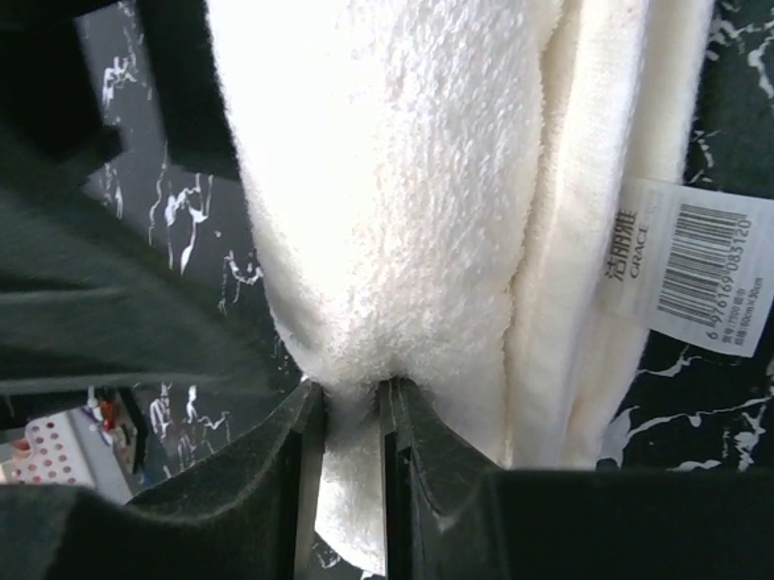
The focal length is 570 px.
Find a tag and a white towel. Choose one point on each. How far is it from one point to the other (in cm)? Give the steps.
Tag: pixel (699, 244), depth ≈ 11.8 cm
White towel: pixel (389, 115), depth ≈ 9.9 cm
Difference in the image plane ≈ 6.7 cm
Depth difference = 11.8 − 9.9 = 1.9 cm
Distance = √(difference in the image plane² + depth difference²) = √(6.7² + 1.9²) = 7.0 cm
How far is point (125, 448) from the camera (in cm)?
49.4
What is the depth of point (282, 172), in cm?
10.9
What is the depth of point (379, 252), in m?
0.113
